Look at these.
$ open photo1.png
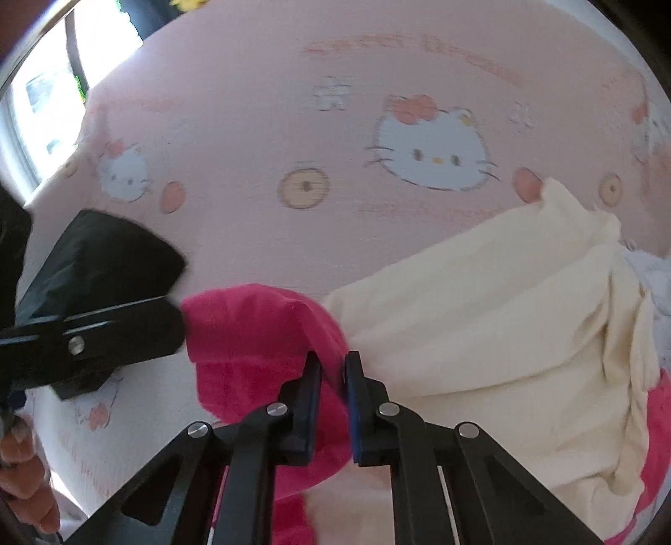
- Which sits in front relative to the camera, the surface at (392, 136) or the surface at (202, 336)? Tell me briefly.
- The surface at (202, 336) is nearer.
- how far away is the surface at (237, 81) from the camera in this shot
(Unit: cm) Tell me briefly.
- Maybe 28.3 centimetres.
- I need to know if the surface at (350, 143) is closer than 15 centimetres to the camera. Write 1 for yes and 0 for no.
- 0
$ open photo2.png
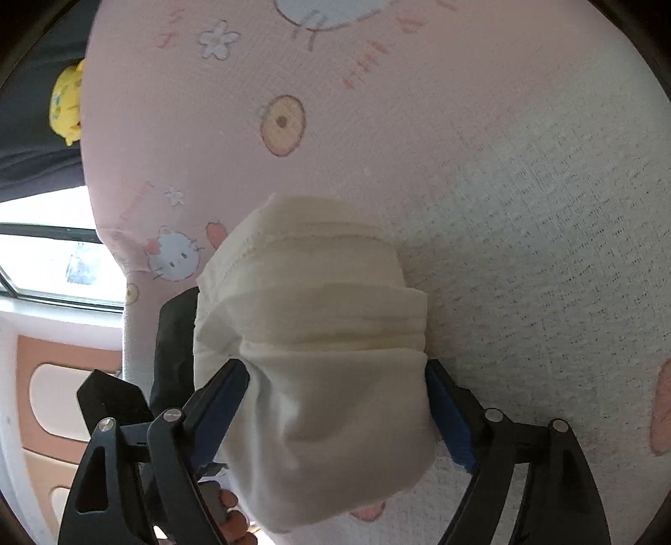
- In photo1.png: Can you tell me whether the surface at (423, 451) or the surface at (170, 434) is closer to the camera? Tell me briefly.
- The surface at (423, 451), I think.
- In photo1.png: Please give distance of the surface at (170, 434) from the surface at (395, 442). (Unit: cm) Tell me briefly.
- Roughly 19.1 centimetres.
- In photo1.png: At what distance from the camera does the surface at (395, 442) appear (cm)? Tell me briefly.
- 6.6 centimetres or so.
